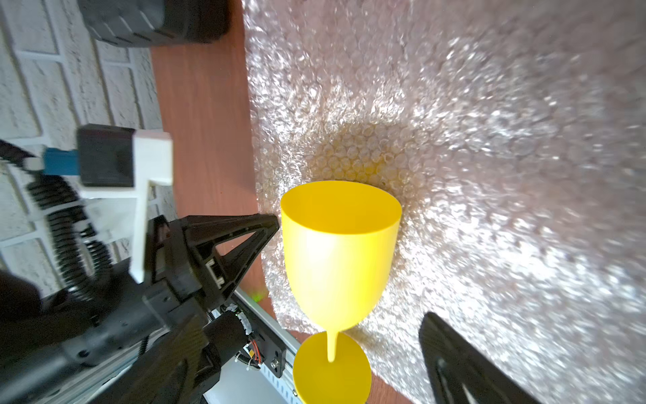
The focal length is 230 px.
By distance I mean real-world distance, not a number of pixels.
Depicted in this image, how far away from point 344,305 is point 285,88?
0.177m

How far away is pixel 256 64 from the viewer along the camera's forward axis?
0.225 m

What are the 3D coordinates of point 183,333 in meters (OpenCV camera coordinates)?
(-0.045, 0.043, 0.078)

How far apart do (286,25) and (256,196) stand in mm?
171

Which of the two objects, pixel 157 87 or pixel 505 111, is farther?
pixel 157 87

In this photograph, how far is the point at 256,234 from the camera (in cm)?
23.8

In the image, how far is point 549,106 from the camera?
113mm

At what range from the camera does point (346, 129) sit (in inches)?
7.21

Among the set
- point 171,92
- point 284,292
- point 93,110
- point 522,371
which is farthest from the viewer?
point 93,110

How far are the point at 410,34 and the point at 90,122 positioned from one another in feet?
1.819

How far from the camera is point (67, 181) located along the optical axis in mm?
144

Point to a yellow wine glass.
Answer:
(338, 258)

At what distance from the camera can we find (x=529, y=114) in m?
0.117

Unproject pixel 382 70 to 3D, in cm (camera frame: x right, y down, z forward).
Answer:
(4.7, -8.3, 15.5)

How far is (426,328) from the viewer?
0.272ft

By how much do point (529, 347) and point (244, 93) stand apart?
309 millimetres

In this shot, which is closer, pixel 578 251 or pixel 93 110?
pixel 578 251

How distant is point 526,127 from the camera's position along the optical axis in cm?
11.9
